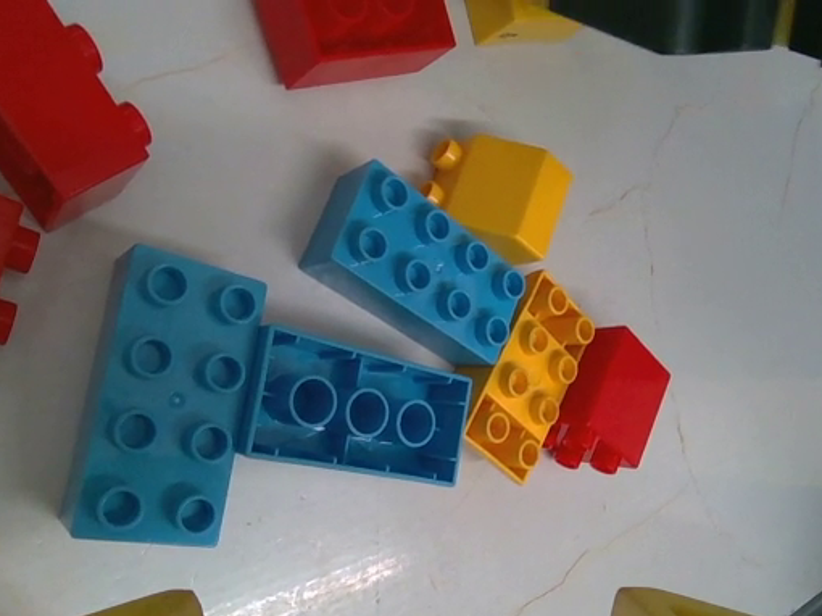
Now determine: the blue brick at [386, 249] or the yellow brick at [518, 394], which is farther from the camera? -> yellow brick
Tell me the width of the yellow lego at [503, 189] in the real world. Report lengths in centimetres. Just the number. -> 4.1
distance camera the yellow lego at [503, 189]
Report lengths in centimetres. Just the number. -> 18.7
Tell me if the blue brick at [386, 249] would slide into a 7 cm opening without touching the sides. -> Yes
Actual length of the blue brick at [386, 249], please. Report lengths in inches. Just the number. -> 2.5
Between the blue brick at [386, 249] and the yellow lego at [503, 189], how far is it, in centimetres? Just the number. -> 4.7
